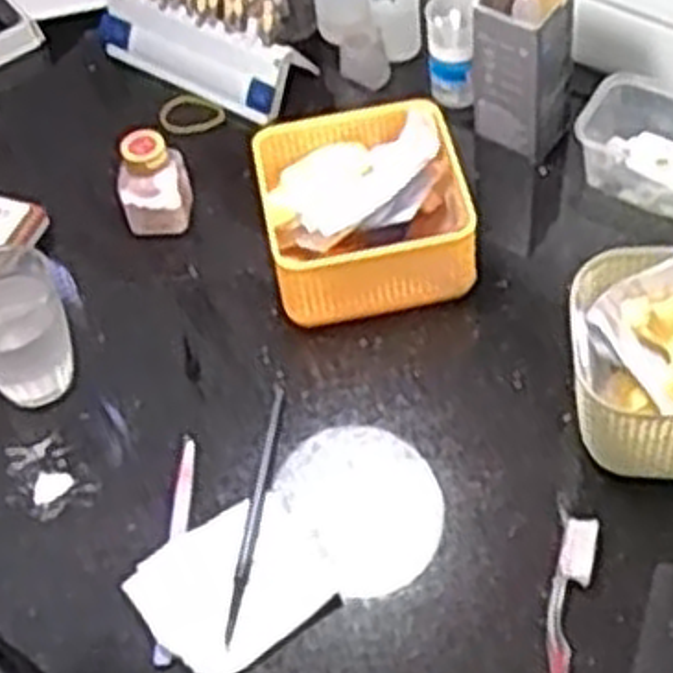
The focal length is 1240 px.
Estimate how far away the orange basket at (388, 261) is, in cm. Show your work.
Opposite edges: (265, 236), (472, 194)
Actual size parallel to the image plane: about 14.4 cm
Apparent size = sqrt((472 - 265)^2 + (236 - 194)^2) = 211 px
Depth = focal length * actual size / apparent size = 1240 * 14.4 / 211 = 84.6 cm
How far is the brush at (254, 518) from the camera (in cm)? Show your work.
Opposite edges: (282, 387), (225, 649)
Actual size parallel to the image plane: about 15.8 cm
Apparent size = sqrt((282 - 225)^2 + (649 - 387)^2) = 268 px
Depth = focal length * actual size / apparent size = 1240 * 15.8 / 268 = 73.1 cm
